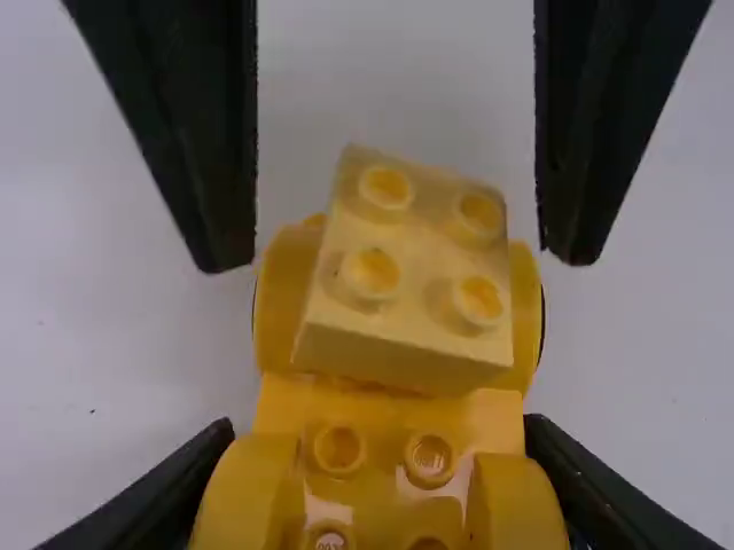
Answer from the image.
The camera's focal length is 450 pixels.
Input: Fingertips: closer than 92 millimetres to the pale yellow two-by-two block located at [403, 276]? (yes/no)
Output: Yes
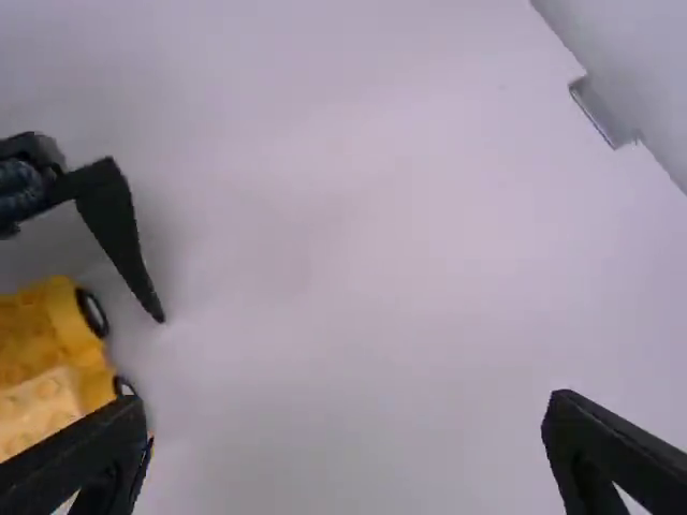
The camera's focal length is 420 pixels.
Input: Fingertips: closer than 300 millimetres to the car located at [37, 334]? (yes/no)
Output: Yes
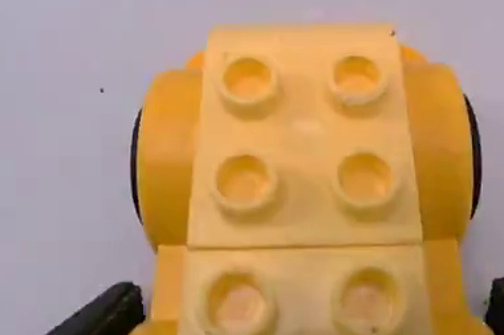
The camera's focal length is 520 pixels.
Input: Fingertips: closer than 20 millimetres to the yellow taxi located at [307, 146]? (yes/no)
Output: No
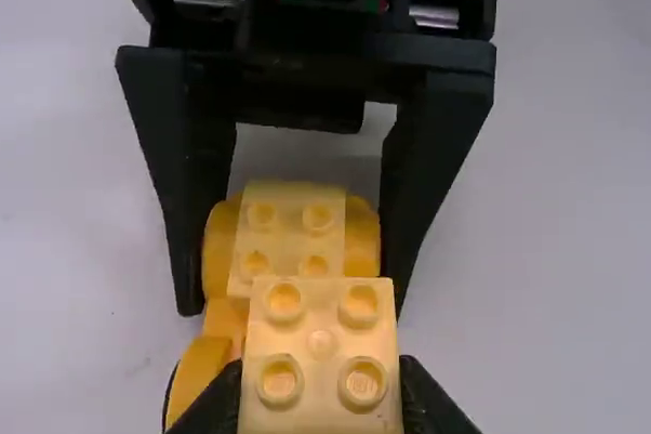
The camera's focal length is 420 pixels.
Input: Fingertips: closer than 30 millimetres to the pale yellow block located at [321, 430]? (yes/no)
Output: Yes
